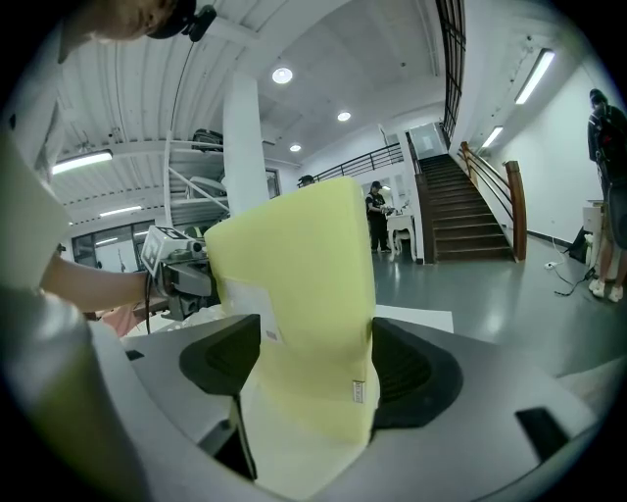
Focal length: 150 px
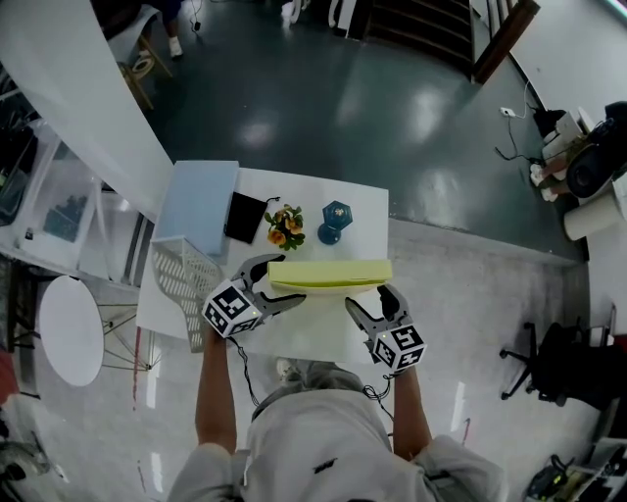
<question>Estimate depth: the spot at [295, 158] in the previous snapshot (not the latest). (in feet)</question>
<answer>24.1 feet</answer>
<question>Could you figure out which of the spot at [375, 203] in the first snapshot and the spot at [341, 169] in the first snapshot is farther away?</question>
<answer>The spot at [341, 169] in the first snapshot</answer>
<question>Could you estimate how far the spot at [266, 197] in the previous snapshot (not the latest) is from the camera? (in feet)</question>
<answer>3.5 feet</answer>
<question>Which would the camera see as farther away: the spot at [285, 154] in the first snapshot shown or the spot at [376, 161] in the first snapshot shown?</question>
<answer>The spot at [285, 154] in the first snapshot shown</answer>
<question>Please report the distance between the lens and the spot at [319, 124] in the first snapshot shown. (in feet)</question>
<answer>17.3 feet</answer>
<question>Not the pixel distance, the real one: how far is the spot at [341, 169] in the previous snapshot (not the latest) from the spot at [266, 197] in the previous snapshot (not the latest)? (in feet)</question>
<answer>20.8 feet</answer>
